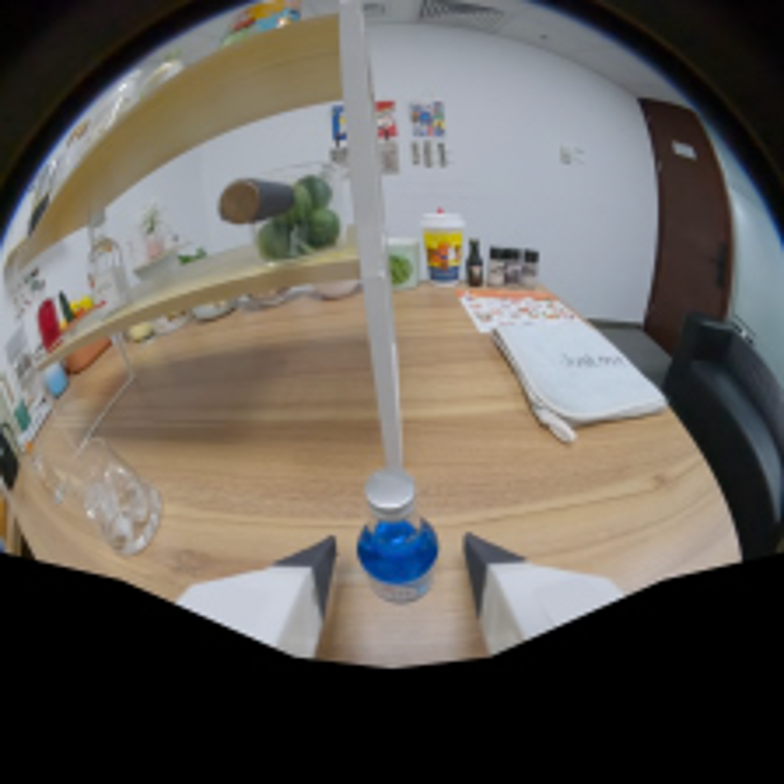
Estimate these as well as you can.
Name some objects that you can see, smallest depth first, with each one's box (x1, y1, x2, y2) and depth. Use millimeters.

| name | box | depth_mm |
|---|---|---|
| blue liquid bottle | [357, 469, 438, 602] | 122 |
| wooden shelf | [38, 231, 360, 371] | 156 |
| white zipper pouch | [494, 318, 668, 441] | 287 |
| spice jar | [504, 248, 522, 287] | 546 |
| small dark bottle | [466, 238, 483, 287] | 556 |
| spice jar | [522, 248, 539, 290] | 561 |
| spice jar | [486, 248, 504, 287] | 565 |

